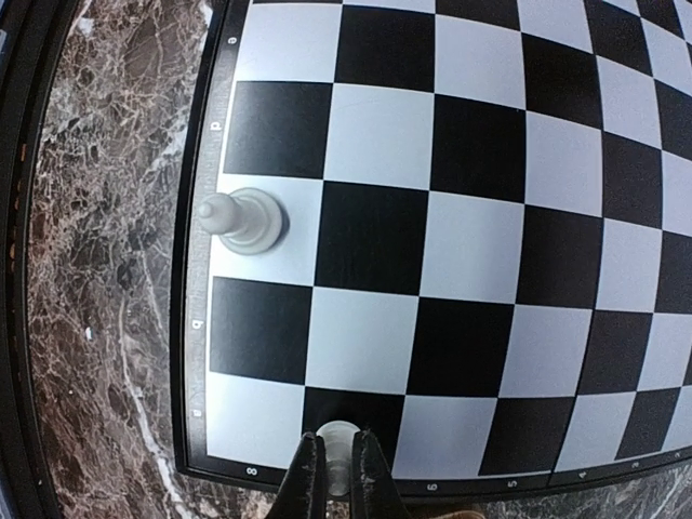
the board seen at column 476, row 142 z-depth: 10 cm
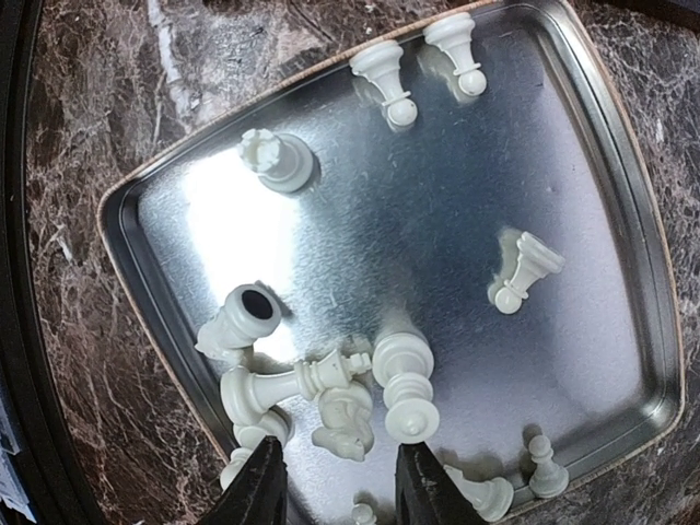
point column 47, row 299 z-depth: 13 cm
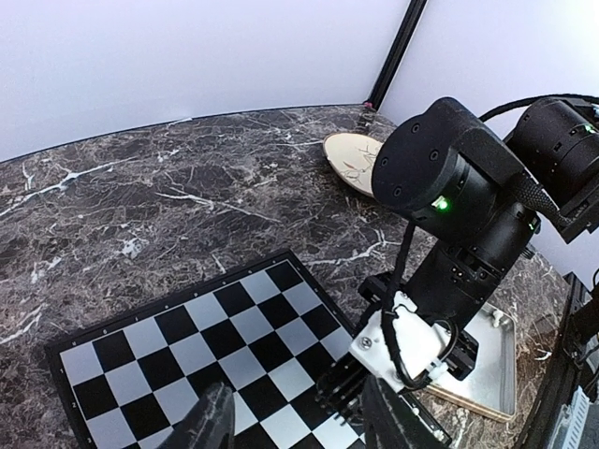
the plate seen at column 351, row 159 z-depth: 57 cm
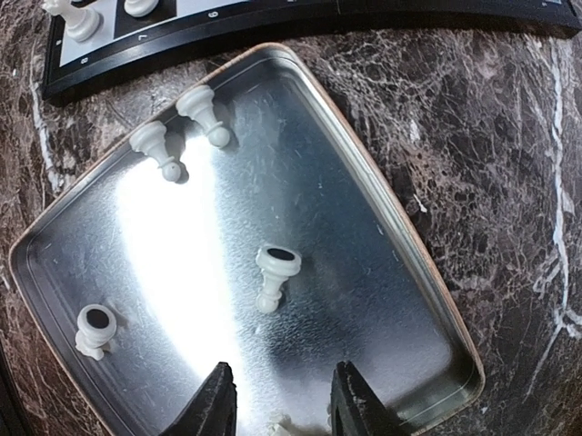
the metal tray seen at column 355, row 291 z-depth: 12 cm
